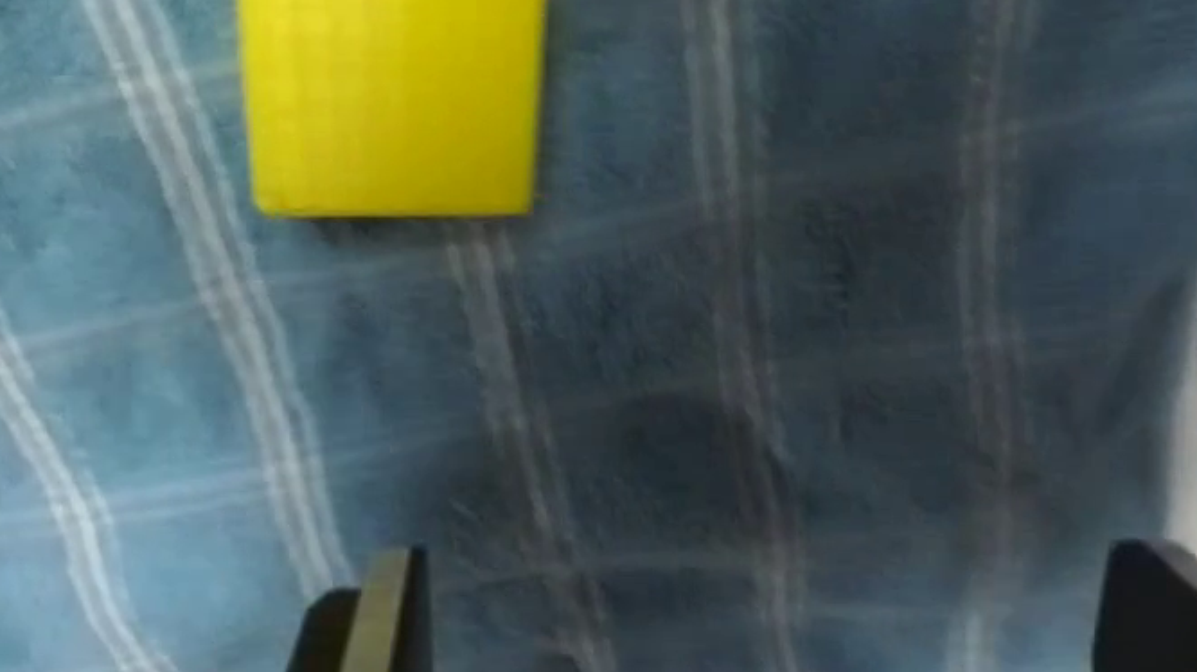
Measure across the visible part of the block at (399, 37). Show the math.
Physical size ≈ 5.0 cm
Edges: (238, 37), (545, 37)
Apparent size = 545 - 238 = 307 px
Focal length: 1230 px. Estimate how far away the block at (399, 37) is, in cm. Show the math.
Depth = focal length × physical size / apparent size = 1230 × 5.0 / 307 = 20.0 cm
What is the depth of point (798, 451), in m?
0.322
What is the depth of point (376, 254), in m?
0.283
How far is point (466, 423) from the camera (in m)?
0.311
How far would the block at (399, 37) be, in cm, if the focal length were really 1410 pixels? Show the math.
Depth = focal length × physical size / apparent size = 1410 × 5.0 / 307 = 23.0 cm
